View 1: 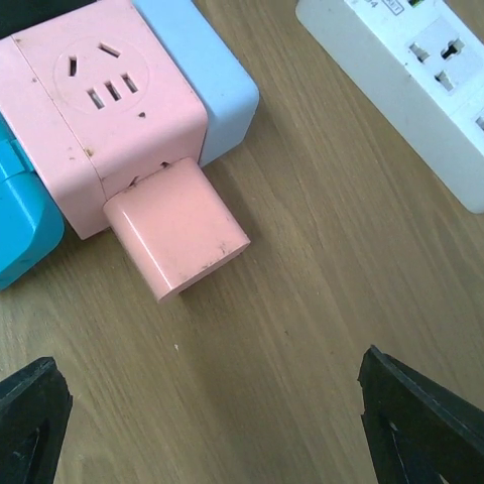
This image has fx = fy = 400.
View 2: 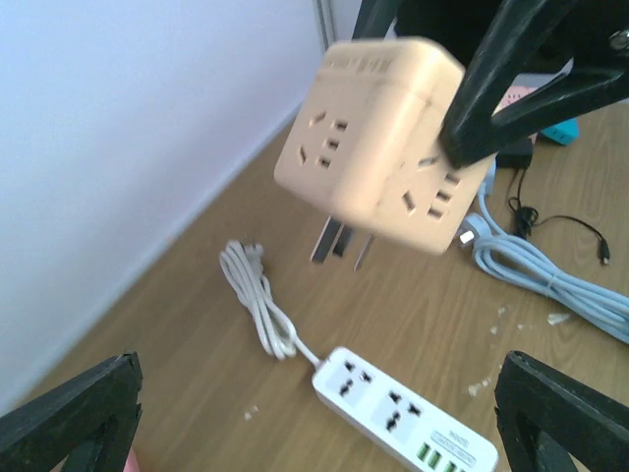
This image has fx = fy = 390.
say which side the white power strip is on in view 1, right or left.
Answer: right
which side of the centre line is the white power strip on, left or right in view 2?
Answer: right
